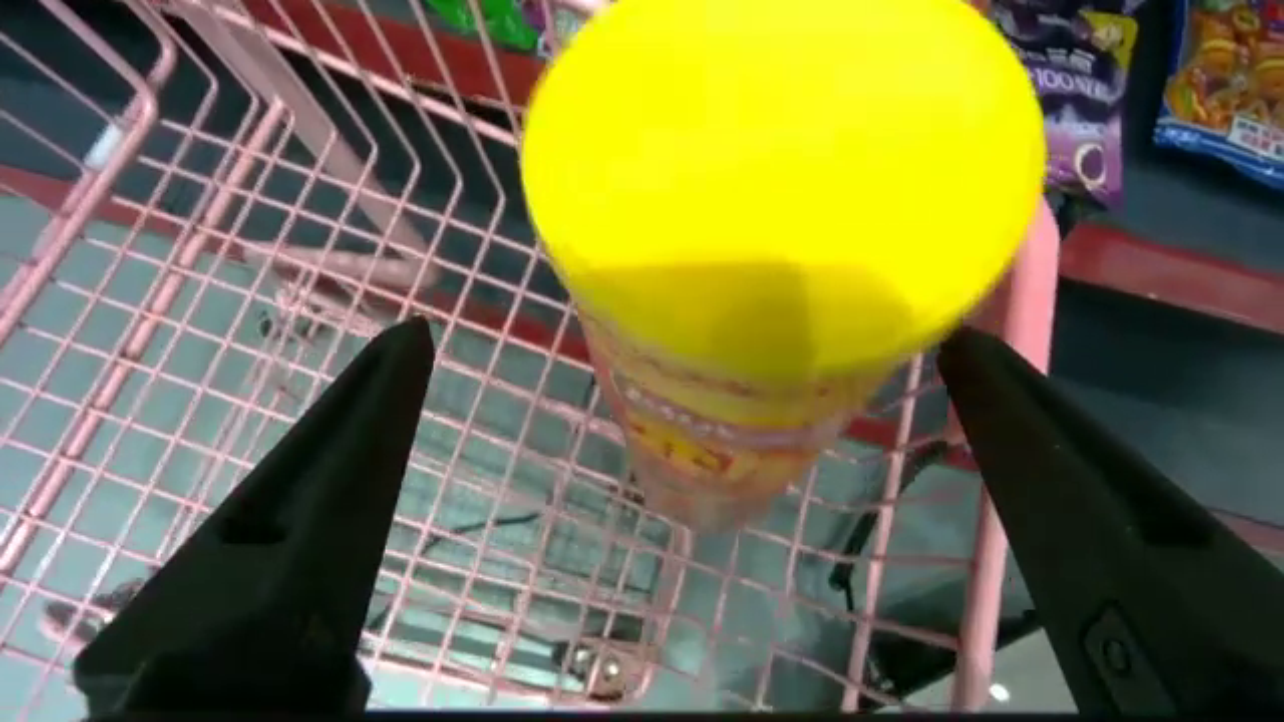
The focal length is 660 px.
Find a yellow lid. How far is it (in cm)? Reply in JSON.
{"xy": [783, 151], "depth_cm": 8.2}
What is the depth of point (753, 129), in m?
0.08
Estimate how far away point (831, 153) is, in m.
0.08
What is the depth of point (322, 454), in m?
0.09
